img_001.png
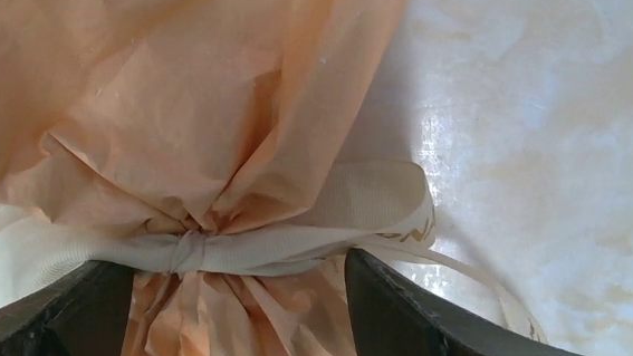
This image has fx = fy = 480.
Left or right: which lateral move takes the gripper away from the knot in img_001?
right
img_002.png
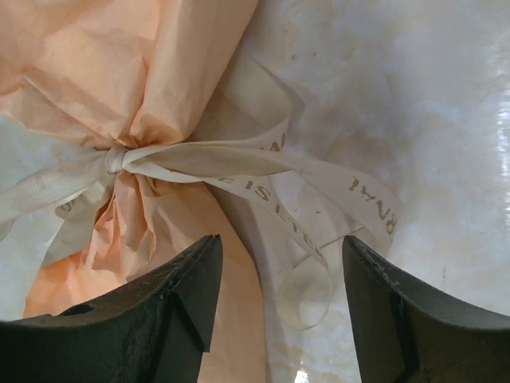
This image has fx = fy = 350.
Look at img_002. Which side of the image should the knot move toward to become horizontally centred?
right
